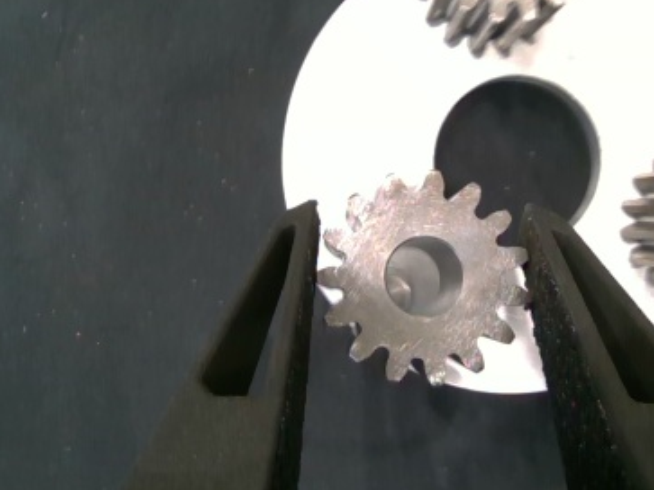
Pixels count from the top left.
Prompt: Along the viewing direction, how far away is point x=285, y=0?
[A] 7.1 inches
[B] 4.0 inches
[C] 2.2 inches
Response: [A] 7.1 inches

Prompt: distance from camera to point x=58, y=60?
[A] 7.2 inches
[B] 13.2 inches
Response: [A] 7.2 inches

Prompt: Point x=382, y=406 is how far from the camera?
[A] 4.6 inches
[B] 7.3 inches
Response: [B] 7.3 inches

Prompt: Could you work out the distance between point x=58, y=60 and point x=177, y=204?
[A] 1.3 inches
[B] 3.7 inches
[C] 6.2 inches
[D] 2.2 inches
Response: [D] 2.2 inches

Prompt: I want to know how far point x=418, y=163 is from the camera.
[A] 7.0 inches
[B] 14.7 inches
Response: [A] 7.0 inches

